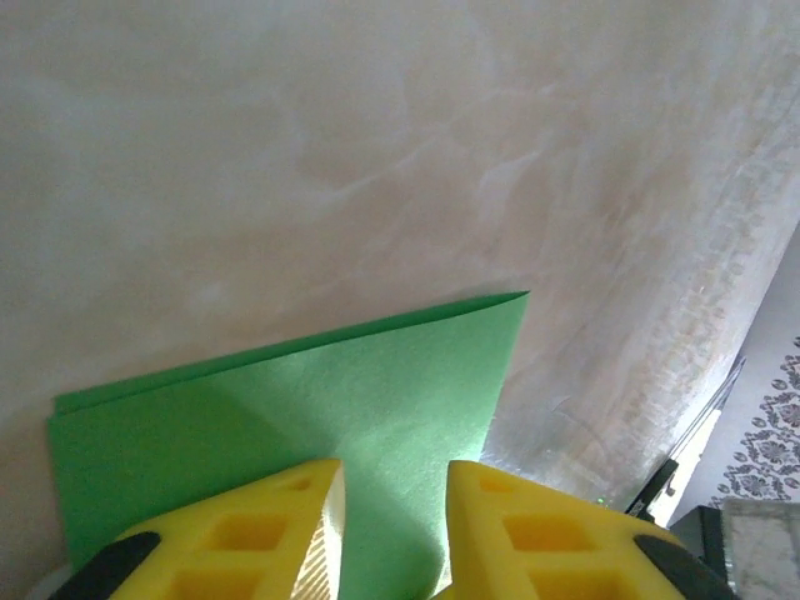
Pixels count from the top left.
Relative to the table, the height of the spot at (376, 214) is 0 millimetres.
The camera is 56 millimetres above the table.
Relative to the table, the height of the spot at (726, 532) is 59 millimetres.
